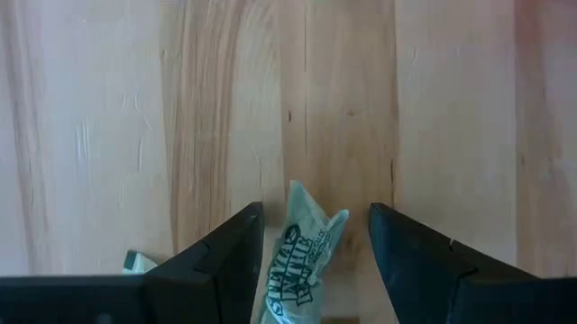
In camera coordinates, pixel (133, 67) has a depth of 10.3 centimetres.
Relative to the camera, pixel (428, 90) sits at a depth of 10.4 centimetres.
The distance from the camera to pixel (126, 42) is 10.3 centimetres.
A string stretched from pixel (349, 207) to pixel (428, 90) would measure 5.1 centimetres.
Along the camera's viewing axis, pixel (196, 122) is 10.5 centimetres out.
